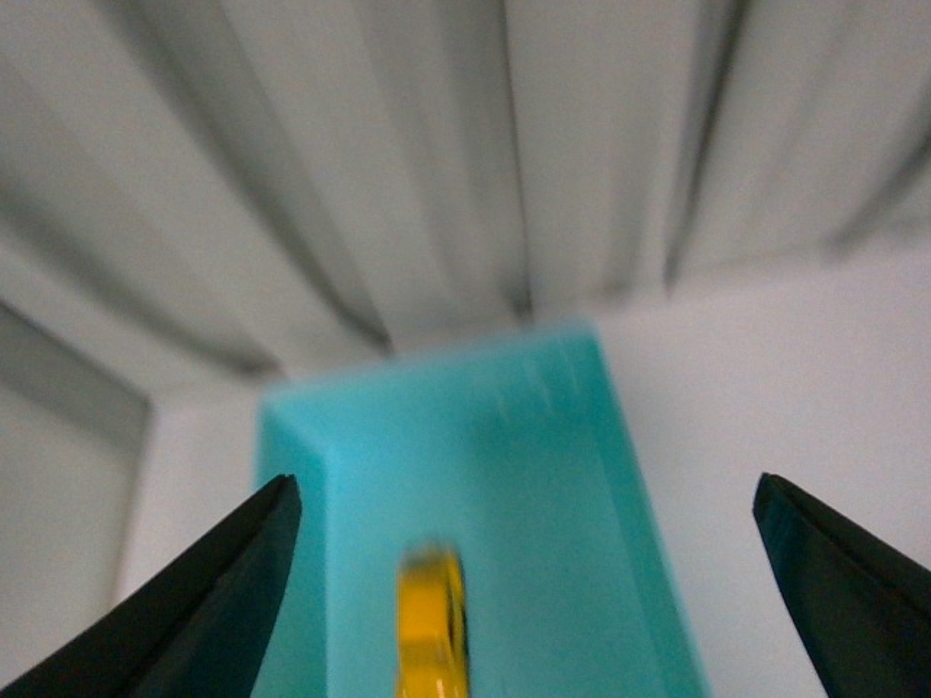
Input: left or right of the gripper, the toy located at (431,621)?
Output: left
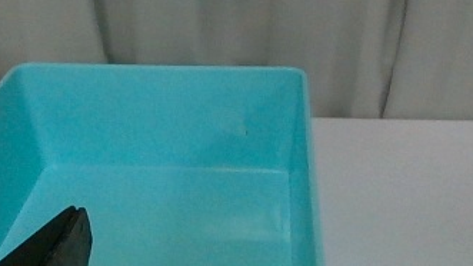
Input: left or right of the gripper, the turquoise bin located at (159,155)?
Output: left
